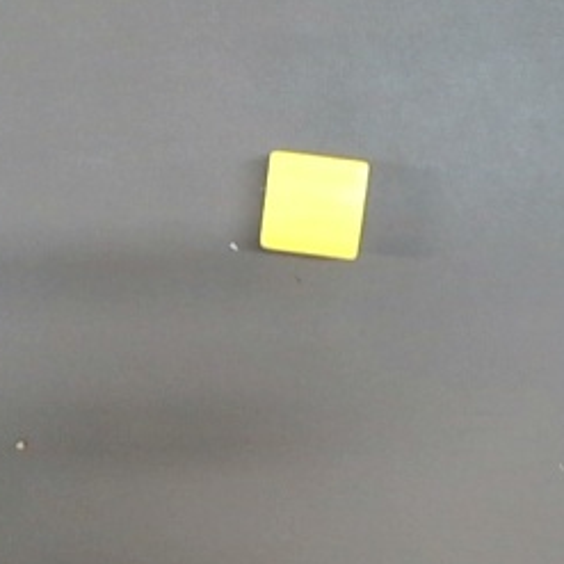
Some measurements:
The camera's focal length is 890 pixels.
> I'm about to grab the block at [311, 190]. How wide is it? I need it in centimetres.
Side to side, the width of the block at [311, 190] is about 4.9 centimetres.
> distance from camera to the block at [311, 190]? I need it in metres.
From the viewpoint of this photo, the block at [311, 190] is 0.444 metres away.
